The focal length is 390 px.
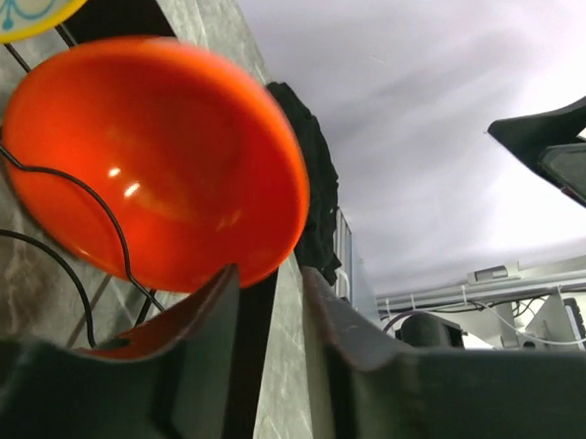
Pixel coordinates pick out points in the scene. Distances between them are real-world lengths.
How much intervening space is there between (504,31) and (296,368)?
48.7cm

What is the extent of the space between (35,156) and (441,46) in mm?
519

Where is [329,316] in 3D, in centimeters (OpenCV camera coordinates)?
(0.9, 2.3, 9.3)

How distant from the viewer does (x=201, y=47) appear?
350 mm

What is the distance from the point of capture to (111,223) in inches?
6.62

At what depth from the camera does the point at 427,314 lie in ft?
1.675

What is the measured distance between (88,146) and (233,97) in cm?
7.4

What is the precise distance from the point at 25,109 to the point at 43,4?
0.110 ft

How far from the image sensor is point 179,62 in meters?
0.108

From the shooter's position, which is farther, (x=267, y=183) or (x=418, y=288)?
(x=418, y=288)

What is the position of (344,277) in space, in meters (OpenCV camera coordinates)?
(0.082, 0.093, 0.621)

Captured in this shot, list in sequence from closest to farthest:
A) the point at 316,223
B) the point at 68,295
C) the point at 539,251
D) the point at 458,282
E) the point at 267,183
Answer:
the point at 267,183
the point at 68,295
the point at 316,223
the point at 539,251
the point at 458,282

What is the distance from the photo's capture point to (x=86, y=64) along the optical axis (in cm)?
11.2

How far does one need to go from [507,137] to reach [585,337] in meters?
0.480

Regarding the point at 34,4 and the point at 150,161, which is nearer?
the point at 34,4

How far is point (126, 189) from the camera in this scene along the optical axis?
0.553 feet

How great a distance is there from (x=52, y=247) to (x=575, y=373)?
188 millimetres

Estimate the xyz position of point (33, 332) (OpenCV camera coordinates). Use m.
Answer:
(-0.105, 0.045, 0.151)

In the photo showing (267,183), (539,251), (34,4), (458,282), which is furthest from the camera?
(458,282)

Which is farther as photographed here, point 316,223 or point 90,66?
point 316,223

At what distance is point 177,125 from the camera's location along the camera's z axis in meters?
0.152

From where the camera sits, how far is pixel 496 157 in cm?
62.7

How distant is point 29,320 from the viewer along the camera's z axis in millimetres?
150
